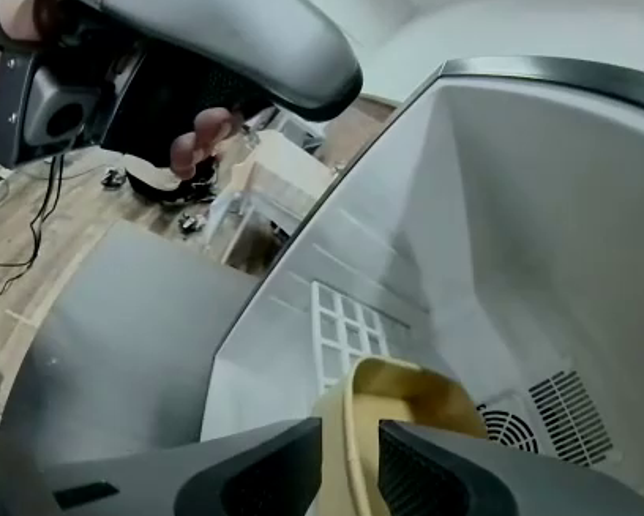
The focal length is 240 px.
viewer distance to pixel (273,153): 1276 millimetres
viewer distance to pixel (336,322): 226 millimetres
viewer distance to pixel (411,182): 179 millimetres
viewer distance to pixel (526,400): 143 millimetres
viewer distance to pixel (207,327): 414 millimetres
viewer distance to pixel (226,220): 1655 millimetres
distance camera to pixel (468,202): 185 millimetres
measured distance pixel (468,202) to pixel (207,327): 445 millimetres
